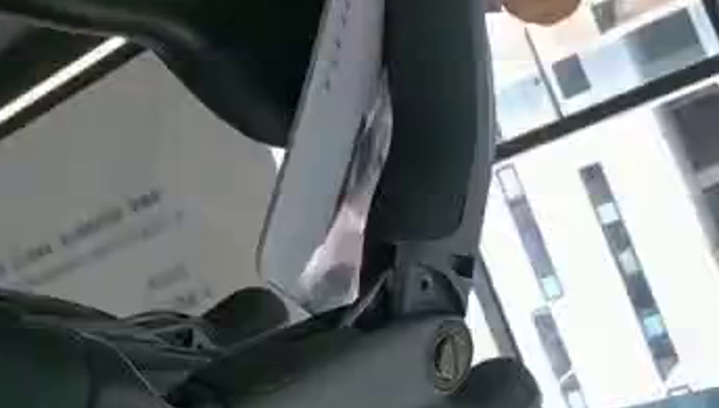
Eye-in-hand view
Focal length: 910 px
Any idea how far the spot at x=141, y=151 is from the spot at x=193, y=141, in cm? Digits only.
22.0

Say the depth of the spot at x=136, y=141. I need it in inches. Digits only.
128.3

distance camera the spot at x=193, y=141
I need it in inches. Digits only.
124.8

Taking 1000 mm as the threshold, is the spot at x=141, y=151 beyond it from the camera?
yes

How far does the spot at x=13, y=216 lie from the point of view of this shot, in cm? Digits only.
348.0

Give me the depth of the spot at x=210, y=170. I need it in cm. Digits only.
313.8

